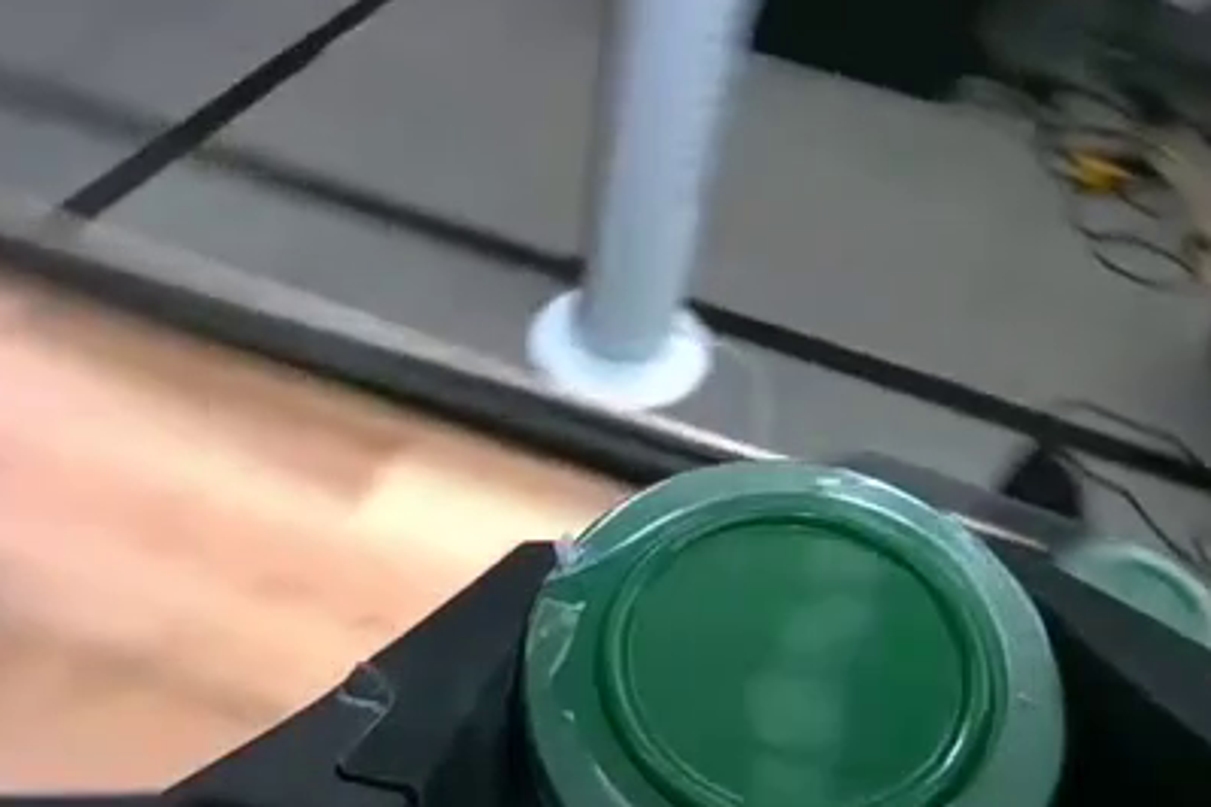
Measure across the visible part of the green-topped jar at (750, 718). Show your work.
True size: about 4.2 cm
Opposite edges: (530, 722), (1061, 714)
Size in the image = sqrt((1061 - 530)^2 + (722 - 714)^2) = 531 px
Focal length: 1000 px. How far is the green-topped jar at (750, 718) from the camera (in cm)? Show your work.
Depth = focal length * true size / size in the image = 1000 * 4.2 / 531 = 7.9 cm
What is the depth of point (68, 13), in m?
2.158
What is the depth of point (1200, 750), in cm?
6.5
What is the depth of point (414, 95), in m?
2.151
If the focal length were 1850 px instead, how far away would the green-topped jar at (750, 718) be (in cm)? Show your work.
Depth = focal length * true size / size in the image = 1850 * 4.2 / 531 = 14.6 cm
